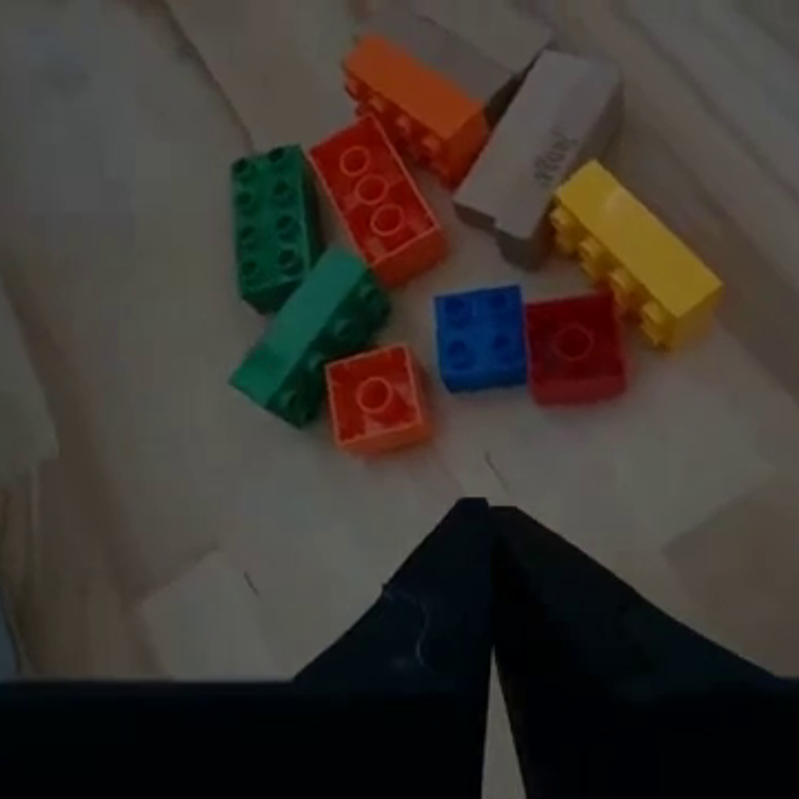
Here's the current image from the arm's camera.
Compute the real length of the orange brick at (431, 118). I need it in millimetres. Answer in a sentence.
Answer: I make the orange brick at (431, 118) about 69mm.
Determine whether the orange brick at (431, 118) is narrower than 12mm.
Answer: nope
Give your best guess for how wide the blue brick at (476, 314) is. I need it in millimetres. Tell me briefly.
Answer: Approximately 31mm.
